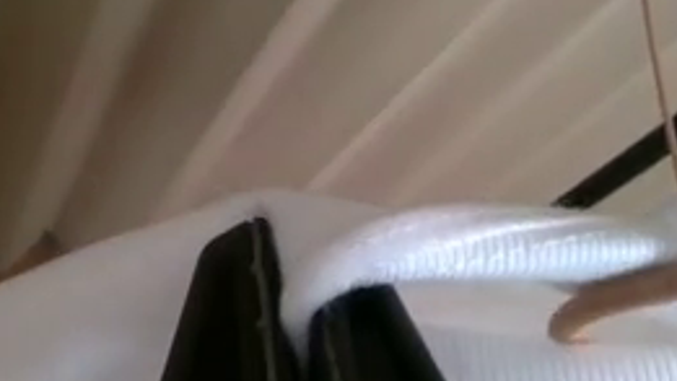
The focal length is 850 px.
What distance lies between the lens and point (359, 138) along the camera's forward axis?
1.20 m

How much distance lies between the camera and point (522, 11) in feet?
3.46

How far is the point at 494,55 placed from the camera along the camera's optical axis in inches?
43.74

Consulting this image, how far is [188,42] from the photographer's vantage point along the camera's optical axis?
954 mm

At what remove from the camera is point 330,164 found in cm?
123.8

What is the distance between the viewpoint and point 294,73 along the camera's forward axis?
106.8 cm

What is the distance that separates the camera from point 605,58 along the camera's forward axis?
46.41 inches

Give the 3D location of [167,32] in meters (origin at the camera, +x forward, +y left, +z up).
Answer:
(0.959, 0.197, 0.178)

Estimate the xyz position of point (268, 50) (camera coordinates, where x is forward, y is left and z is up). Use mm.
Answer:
(970, 83, 156)

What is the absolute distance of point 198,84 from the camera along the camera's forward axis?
100.8 centimetres

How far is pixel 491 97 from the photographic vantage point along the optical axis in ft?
3.89
